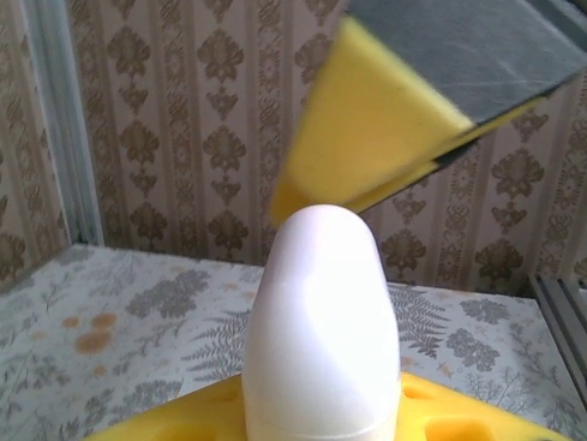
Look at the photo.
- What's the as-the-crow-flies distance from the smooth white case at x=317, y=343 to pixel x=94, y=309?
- 0.612 meters
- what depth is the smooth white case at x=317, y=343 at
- 0.055 meters
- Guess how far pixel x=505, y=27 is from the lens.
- 0.096 meters
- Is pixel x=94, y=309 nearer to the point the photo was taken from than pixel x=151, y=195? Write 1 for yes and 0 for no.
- 1
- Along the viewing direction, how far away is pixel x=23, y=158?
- 0.692 meters
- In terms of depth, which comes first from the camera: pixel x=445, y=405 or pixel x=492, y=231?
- pixel x=445, y=405
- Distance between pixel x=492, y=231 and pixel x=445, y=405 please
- 0.656 meters
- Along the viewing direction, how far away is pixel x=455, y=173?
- 0.648 meters
